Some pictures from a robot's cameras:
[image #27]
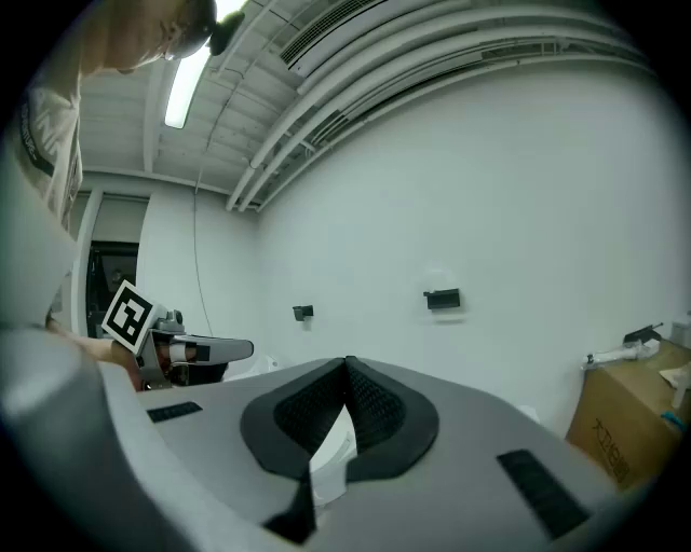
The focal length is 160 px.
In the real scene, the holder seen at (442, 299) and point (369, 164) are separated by 105.2 cm, point to point.
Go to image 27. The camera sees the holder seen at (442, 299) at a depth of 77.4 cm.
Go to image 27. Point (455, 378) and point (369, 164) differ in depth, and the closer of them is point (455, 378).
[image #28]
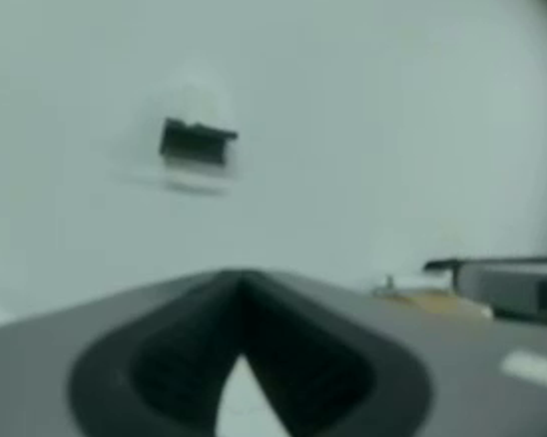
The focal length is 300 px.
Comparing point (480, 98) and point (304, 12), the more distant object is point (480, 98).
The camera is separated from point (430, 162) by 114.7 cm.
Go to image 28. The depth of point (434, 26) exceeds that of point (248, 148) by 17.0 cm.
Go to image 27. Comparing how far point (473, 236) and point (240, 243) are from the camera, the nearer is point (473, 236).
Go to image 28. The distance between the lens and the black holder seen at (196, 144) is 72.6 cm.
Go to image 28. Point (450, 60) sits 105.0 cm from the camera.
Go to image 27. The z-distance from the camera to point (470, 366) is 65.2 cm.
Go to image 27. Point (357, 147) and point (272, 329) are 212.1 cm apart.
